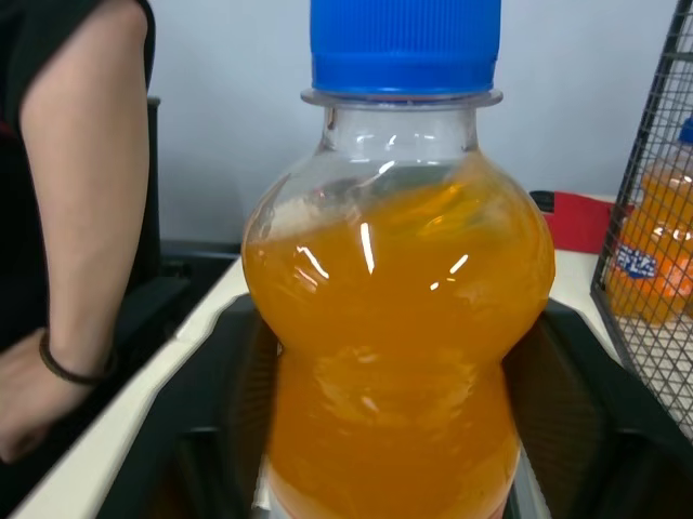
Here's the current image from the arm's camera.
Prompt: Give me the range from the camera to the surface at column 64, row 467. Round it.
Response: 25 cm

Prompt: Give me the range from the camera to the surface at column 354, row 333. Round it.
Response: 7 cm

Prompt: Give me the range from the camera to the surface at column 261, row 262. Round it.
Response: 7 cm

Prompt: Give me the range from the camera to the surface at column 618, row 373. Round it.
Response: 6 cm

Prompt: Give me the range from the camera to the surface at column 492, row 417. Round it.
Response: 8 cm

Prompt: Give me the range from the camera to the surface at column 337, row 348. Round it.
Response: 7 cm

